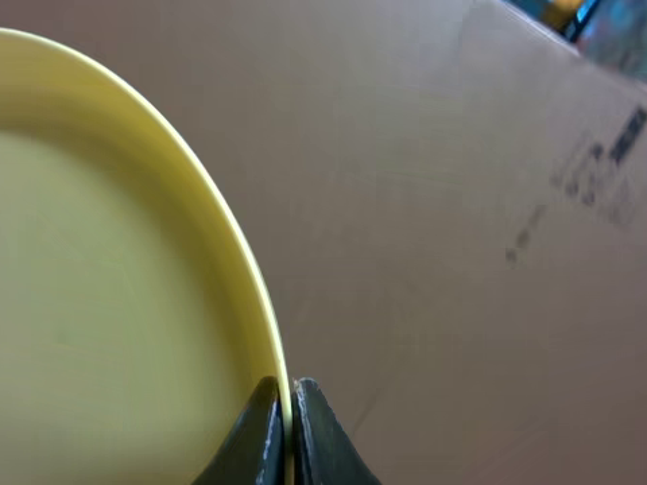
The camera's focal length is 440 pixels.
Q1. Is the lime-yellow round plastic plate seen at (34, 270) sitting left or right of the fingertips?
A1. Left, that's it.

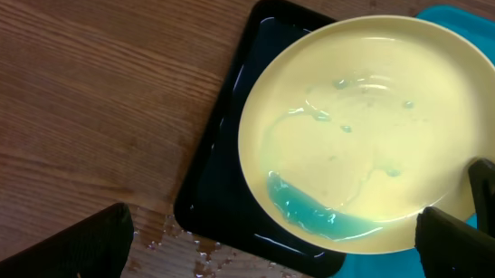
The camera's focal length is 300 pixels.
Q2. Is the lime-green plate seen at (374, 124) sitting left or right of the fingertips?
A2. Right, that's it.

